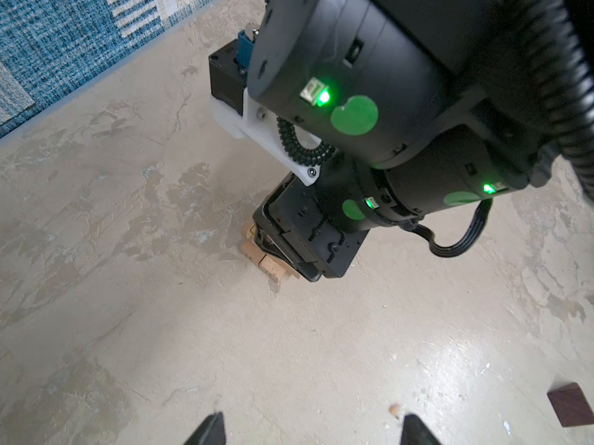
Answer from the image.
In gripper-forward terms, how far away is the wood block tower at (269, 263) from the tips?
19.6 centimetres

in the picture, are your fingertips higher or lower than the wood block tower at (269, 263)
Lower

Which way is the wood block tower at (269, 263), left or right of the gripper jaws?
Left

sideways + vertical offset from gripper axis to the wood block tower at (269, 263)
4.2 centimetres to the left; 7.4 centimetres down

